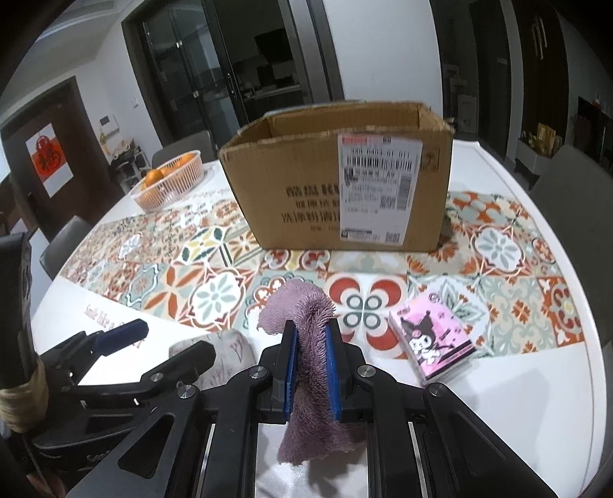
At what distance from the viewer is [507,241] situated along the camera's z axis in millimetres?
238

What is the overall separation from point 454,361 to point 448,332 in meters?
0.025

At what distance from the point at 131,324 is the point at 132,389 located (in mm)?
106

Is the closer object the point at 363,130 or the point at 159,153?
the point at 363,130

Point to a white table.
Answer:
(529, 387)

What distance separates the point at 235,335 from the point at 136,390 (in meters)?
0.126

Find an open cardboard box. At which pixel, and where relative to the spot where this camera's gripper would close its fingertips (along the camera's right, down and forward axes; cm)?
(307, 184), offset (-0.4, -11.4, 9.3)

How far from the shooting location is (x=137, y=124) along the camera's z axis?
55.56 inches

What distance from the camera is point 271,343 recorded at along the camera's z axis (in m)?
0.220

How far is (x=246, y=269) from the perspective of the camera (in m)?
0.301

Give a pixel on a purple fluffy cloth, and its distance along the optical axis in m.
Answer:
(307,337), 0.118 m

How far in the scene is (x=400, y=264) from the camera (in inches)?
9.99

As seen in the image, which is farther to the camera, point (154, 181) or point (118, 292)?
point (154, 181)

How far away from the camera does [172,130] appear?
5.138ft

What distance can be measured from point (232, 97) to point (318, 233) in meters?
1.611

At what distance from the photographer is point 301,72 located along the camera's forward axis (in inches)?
47.65

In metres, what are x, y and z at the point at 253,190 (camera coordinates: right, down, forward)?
(-0.061, -0.079, 0.241)

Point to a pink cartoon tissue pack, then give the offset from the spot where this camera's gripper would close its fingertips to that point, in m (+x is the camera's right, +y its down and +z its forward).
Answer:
[431, 345], offset (0.093, 0.027, 0.030)

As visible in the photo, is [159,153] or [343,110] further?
[159,153]

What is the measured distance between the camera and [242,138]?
0.255m

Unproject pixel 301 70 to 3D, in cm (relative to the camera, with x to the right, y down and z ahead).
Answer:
(-5.8, -130.2, 119.4)
